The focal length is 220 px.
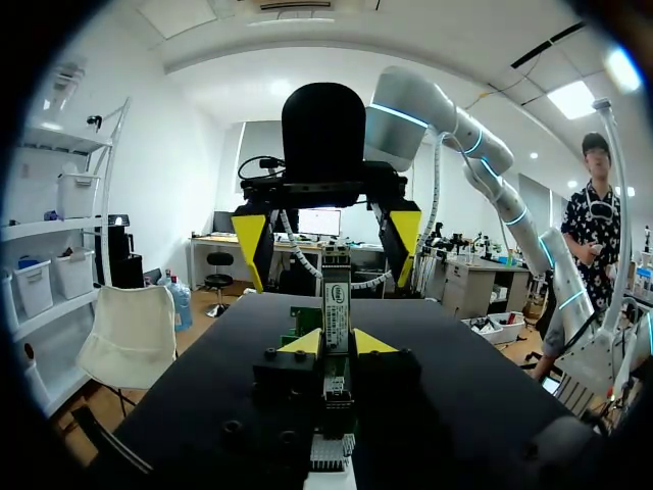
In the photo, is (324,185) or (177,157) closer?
(324,185)

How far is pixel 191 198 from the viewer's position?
228.2cm

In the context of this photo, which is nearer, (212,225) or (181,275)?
(181,275)

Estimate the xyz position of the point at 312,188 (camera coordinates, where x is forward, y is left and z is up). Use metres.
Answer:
(0.170, 0.019, 0.050)

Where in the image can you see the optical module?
[337, 306]

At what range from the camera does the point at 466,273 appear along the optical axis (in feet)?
5.578

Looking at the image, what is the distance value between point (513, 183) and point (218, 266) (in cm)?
540.4

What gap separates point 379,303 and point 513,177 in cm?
439.7

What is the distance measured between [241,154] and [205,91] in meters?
1.253

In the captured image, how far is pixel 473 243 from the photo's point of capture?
261.4cm

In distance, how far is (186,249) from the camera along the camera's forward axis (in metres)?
2.299

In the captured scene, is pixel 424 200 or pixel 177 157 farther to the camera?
pixel 424 200

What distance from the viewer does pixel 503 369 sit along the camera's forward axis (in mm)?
295

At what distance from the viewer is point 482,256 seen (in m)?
2.541

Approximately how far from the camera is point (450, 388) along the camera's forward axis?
0.909ft

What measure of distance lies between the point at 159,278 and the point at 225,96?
2324 millimetres

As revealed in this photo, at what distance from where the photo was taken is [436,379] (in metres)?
0.309

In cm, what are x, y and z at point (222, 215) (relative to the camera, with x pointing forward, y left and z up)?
(294.3, 174.2, 52.0)
